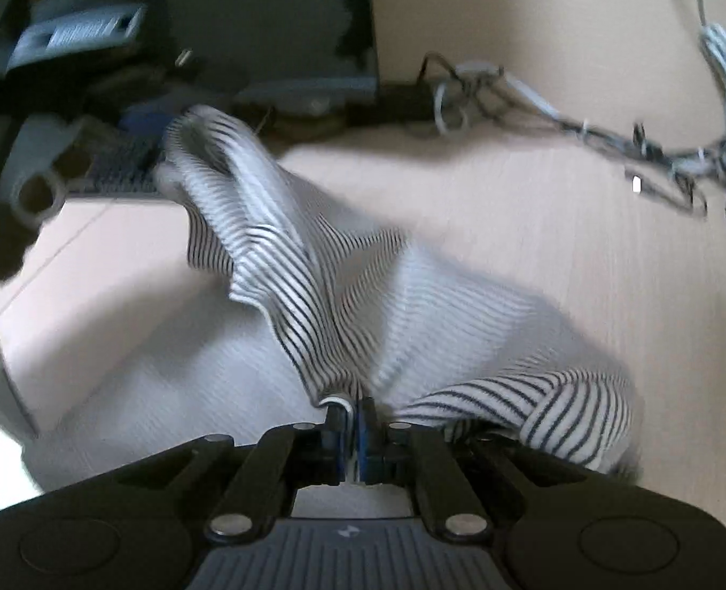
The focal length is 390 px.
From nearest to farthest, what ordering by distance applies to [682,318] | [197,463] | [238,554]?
[238,554] < [197,463] < [682,318]

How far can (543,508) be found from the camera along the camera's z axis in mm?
58

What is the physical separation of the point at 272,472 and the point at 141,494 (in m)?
0.026

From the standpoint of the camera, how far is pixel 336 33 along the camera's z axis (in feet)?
0.946

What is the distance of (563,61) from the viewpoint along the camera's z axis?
1.278 ft

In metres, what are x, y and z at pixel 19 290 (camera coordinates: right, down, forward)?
(-0.376, -0.011, 0.336)

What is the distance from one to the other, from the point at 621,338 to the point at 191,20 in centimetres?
45.7

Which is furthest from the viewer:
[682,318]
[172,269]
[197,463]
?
[172,269]

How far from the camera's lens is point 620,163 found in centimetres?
36.2

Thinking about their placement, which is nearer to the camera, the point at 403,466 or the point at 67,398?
the point at 403,466

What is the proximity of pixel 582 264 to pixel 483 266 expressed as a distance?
2.97 inches

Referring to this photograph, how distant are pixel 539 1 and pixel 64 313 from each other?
593 mm

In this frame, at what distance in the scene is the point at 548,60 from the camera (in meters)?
0.396

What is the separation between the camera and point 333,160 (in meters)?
0.403

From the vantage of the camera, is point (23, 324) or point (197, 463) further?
point (23, 324)

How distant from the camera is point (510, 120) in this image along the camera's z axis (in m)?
0.437

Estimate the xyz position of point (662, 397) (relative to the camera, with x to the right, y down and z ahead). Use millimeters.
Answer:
(169, 54, 180)

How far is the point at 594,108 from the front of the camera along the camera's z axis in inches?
15.90

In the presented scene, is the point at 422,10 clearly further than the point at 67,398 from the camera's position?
Yes

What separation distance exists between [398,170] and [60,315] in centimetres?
34.0

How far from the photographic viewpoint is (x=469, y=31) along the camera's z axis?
1.325 feet

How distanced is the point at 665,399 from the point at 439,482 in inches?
7.60

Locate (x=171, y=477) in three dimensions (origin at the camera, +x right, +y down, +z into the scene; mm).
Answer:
(-39, 37, 71)
